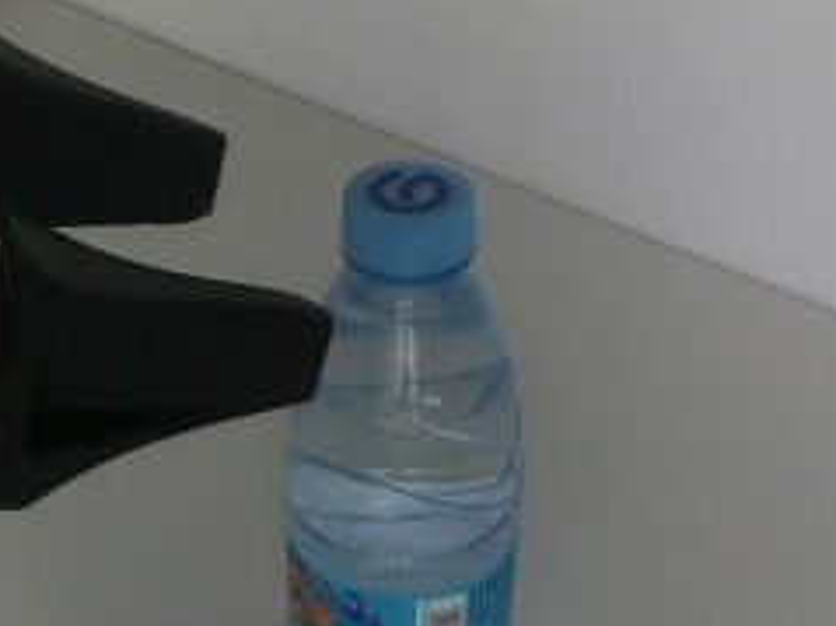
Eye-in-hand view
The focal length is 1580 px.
(1) If the left arm grips the bottle @ 404,498 across its width and the right arm grips the blue cap @ 411,197 the same way, which arm's gripper is open wider, left arm or right arm?
Solution: Left arm.
(2) Is the arm less likely to bump nearby things while moving the bottle @ 404,498 than while moving the blue cap @ 411,197?
Solution: No.
(3) If a waterline drawn on the image rose steadily from its bottom edge, which of the bottle @ 404,498 or the blue cap @ 411,197 would it reach first?
Solution: The bottle.
